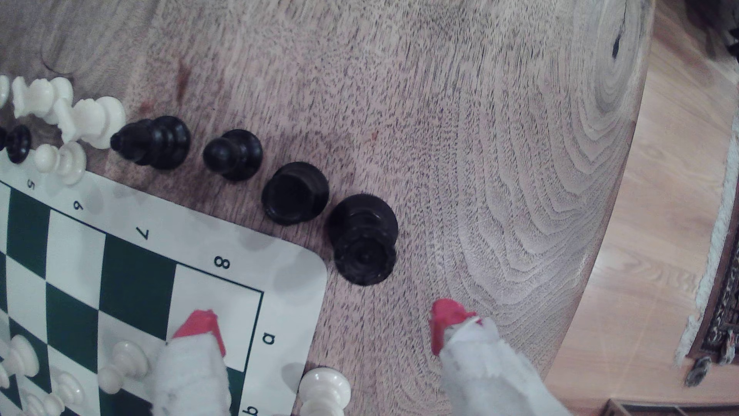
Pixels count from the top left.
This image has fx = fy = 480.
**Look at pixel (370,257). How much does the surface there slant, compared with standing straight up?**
85°

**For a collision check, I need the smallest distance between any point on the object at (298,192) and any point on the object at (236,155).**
0.4in

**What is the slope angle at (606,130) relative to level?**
0°

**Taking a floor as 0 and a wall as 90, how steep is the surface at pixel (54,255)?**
1°

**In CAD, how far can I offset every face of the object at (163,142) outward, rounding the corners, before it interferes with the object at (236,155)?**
0.6in

